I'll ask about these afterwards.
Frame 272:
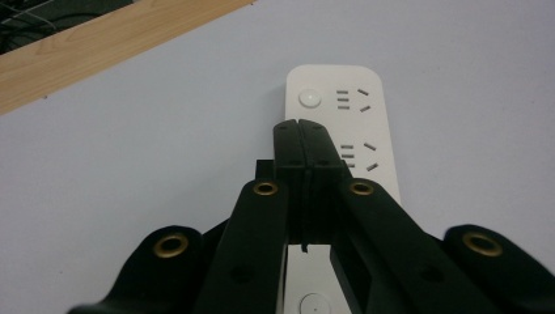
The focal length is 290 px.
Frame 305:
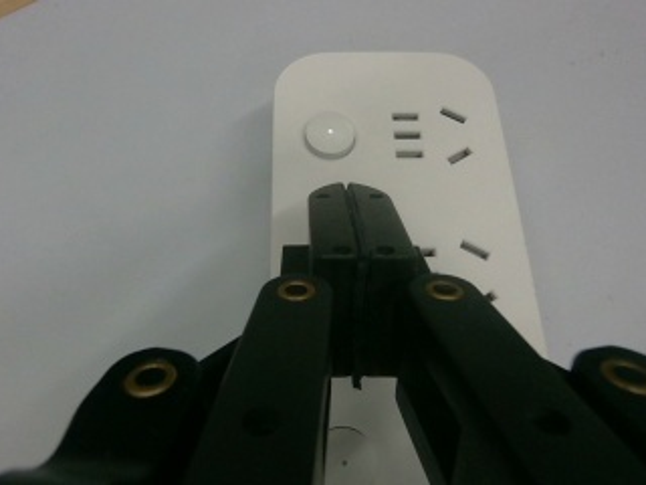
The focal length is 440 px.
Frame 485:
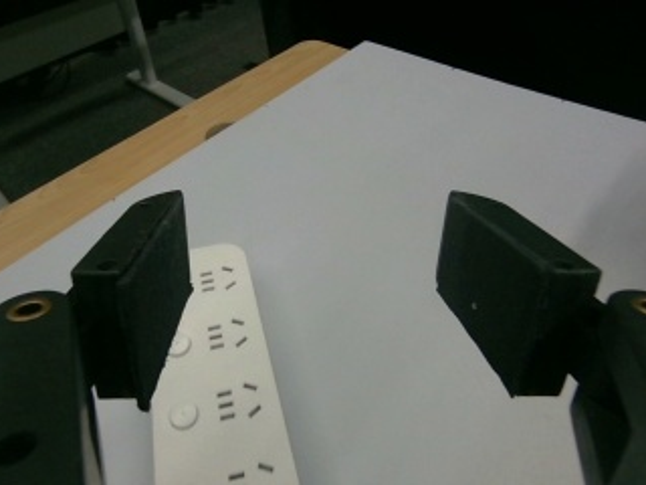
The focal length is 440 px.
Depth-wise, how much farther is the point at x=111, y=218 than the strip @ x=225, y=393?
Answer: 12.6 cm
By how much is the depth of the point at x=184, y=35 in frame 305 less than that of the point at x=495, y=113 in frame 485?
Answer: 29.4 cm
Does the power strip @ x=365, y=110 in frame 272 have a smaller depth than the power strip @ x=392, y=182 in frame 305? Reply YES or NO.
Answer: NO
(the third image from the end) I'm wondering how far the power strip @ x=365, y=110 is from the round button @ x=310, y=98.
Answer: 3.8 cm
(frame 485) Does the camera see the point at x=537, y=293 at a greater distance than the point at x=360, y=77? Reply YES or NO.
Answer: NO
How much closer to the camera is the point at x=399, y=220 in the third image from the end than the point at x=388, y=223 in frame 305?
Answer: 2.6 cm
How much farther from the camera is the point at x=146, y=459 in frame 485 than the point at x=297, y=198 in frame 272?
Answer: 15.0 cm
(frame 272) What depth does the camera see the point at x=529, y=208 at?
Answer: 19.2 cm
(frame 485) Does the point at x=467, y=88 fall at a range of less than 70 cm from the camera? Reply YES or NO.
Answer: YES
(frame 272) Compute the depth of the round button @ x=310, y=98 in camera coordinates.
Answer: 19.3 cm
